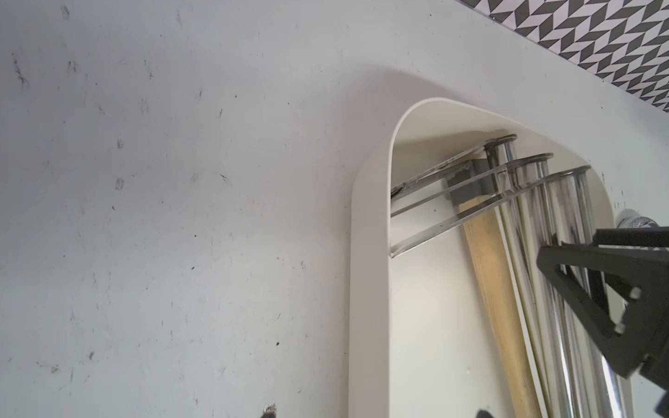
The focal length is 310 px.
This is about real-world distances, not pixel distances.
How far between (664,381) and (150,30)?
0.362 metres

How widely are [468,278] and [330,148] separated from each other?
0.593 ft

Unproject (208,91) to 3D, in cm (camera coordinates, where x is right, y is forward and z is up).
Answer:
(-9.2, 24.0, 8.0)

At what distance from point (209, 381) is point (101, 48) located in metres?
0.214

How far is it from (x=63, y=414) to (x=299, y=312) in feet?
0.458

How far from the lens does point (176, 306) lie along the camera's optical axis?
19.9cm

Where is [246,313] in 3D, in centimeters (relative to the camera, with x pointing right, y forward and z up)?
(-6.0, 21.5, -6.9)

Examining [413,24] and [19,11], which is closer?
[19,11]

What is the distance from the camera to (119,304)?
0.615ft

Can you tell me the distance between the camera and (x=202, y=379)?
0.195m

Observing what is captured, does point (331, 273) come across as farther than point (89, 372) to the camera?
Yes

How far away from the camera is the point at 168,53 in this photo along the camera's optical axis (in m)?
0.235

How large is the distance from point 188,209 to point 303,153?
0.097 metres

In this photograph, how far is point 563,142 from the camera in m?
0.446

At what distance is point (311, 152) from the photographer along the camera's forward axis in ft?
0.866

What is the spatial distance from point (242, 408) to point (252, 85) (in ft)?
0.725

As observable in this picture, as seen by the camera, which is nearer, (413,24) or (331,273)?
(331,273)

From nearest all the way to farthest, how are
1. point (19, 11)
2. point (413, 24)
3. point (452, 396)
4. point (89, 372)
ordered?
point (89, 372) → point (19, 11) → point (452, 396) → point (413, 24)

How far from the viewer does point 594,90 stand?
51.9 centimetres

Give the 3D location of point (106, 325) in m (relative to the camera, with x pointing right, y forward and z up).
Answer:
(-0.133, 0.183, -0.064)

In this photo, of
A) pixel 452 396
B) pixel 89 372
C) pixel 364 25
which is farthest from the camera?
pixel 364 25

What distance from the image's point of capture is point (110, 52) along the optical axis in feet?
0.717

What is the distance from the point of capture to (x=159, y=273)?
200 mm
